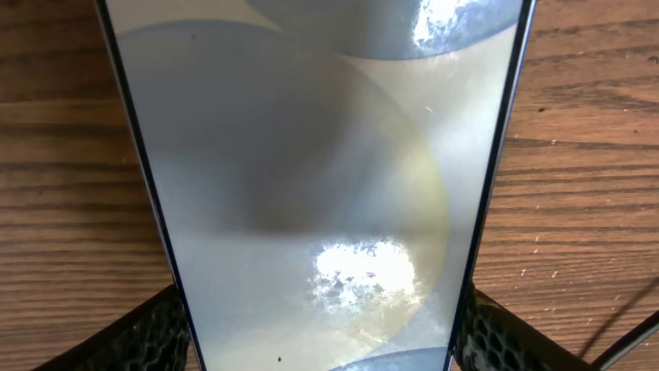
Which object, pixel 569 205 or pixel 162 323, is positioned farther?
pixel 569 205

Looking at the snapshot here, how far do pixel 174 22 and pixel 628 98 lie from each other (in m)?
0.11

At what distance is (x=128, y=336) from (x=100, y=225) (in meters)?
0.04

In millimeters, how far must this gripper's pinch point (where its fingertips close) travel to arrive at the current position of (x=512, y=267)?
68

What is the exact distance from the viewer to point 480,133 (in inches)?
2.75

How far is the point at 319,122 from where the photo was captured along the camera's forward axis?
68mm

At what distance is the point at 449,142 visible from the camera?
7.1 cm

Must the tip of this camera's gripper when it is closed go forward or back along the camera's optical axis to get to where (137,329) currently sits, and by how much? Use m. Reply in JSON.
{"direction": "back", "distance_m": 0.027}

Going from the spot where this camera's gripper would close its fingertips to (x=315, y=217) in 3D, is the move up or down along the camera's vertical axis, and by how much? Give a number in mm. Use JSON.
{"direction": "up", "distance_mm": 26}

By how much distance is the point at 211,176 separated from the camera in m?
0.07

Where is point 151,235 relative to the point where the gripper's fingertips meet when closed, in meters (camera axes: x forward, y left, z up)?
(0.001, 0.051, 0.019)

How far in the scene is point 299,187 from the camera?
0.07 meters

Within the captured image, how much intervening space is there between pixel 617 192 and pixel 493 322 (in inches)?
2.66

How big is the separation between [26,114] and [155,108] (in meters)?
0.04

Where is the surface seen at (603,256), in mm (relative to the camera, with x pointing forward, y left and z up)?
(118, -98, -25)

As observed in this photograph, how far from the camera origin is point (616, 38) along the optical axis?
0.262ft

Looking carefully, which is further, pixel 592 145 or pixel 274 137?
pixel 592 145

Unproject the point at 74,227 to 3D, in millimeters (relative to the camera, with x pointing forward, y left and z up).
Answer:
(92, 71, -11)

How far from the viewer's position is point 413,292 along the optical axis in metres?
0.09

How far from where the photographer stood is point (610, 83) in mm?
85

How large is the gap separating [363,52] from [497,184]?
61 millimetres

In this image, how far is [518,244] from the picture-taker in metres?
0.11

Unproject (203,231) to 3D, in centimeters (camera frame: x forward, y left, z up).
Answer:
(7.8, 3.0, -1.1)
